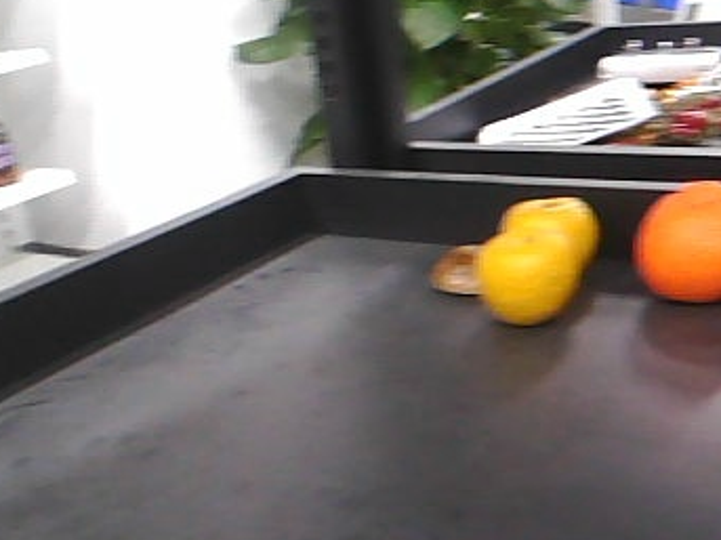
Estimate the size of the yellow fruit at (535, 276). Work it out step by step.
Real size ≈ 8.5 cm
Endpoints: (478, 276), (579, 276)
Apparent size = 579 - 478 = 101 px
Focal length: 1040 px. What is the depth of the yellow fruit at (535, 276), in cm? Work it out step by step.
Distance = focal length · real size / apparent size = 1040 · 8.5 / 101 = 87.5 cm
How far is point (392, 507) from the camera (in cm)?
64.1
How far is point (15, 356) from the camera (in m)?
0.876
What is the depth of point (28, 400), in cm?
84.2
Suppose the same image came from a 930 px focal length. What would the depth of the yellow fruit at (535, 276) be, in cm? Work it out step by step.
Distance = focal length · real size / apparent size = 930 · 8.5 / 101 = 78.3 cm
